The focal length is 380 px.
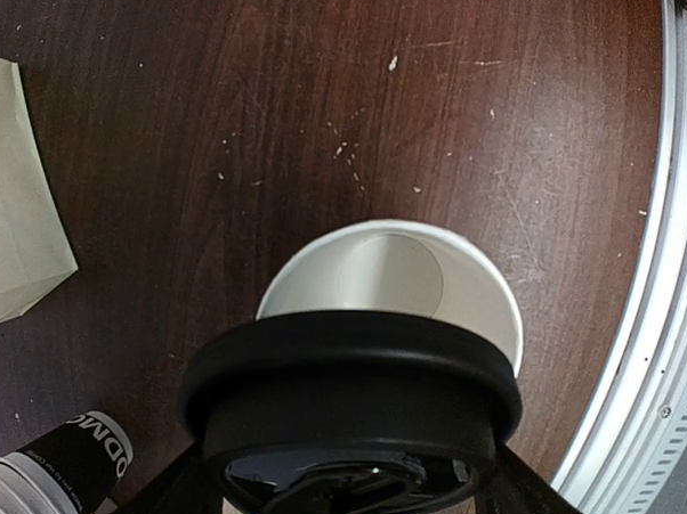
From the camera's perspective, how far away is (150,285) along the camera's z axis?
0.809ft

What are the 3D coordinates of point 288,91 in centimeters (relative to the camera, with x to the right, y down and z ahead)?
(-3.3, -9.9, 21.5)

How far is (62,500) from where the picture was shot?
0.177 meters

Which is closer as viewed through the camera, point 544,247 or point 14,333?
point 544,247

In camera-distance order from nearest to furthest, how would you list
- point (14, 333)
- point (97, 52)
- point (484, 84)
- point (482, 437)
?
point (482, 437) < point (484, 84) < point (97, 52) < point (14, 333)

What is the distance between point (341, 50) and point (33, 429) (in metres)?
0.473

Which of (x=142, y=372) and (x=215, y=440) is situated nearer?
(x=215, y=440)

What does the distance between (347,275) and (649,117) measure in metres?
0.227

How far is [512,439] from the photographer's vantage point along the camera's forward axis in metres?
0.230

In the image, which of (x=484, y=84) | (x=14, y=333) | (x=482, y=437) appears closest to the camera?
(x=482, y=437)

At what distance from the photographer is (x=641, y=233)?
0.198 meters

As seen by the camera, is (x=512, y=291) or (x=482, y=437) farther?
(x=512, y=291)

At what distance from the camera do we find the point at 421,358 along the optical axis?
0.060 m

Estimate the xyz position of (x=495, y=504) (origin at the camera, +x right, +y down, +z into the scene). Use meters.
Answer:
(0.037, 0.060, 0.074)

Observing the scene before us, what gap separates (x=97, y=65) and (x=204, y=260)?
0.587 ft

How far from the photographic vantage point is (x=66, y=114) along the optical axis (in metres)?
0.237

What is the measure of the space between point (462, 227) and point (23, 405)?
461mm

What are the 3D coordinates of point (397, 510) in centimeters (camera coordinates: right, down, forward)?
(1.4, 6.5, 8.3)

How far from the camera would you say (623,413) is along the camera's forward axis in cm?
21.5

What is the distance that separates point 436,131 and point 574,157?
0.087 m

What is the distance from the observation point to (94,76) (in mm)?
229

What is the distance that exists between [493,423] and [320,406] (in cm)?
4.5

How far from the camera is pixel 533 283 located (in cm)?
21.3
